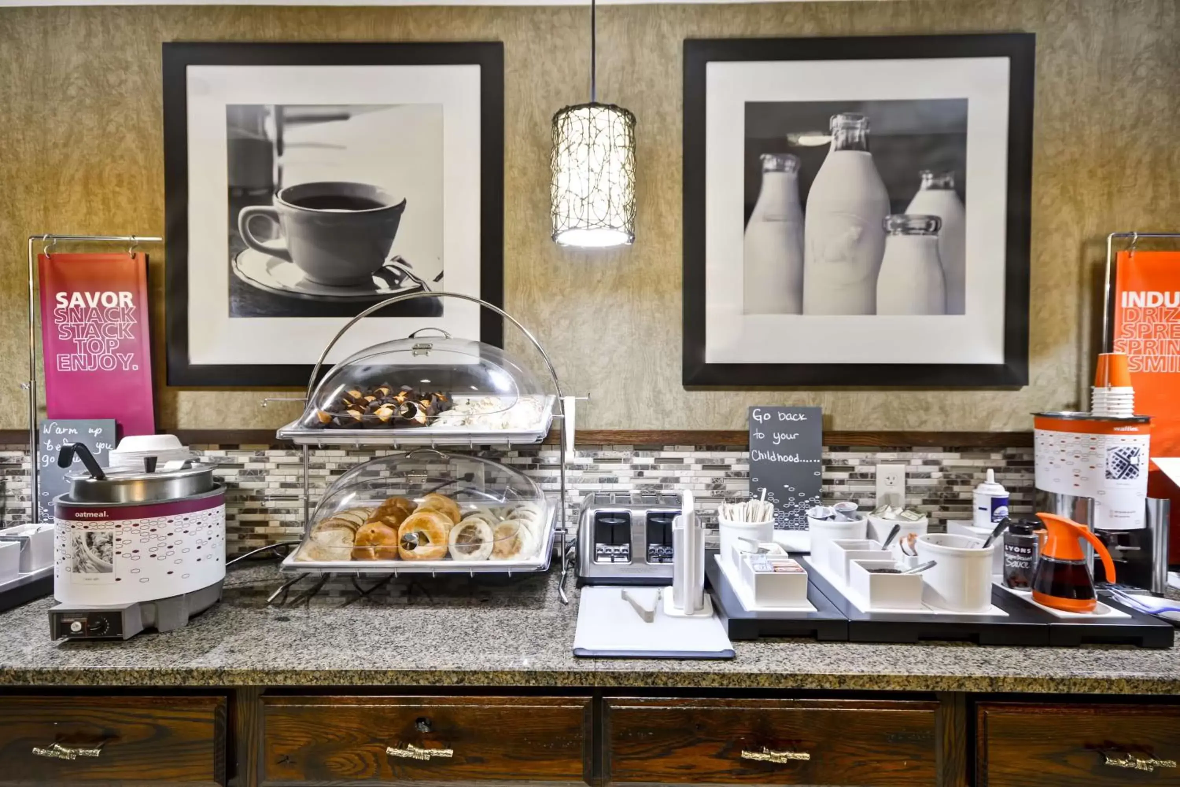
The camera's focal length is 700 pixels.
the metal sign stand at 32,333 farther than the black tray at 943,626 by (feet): 1.6
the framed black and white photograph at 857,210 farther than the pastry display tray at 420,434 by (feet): 1.0
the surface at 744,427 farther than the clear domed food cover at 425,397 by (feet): 0.8
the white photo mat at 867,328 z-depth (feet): 5.5
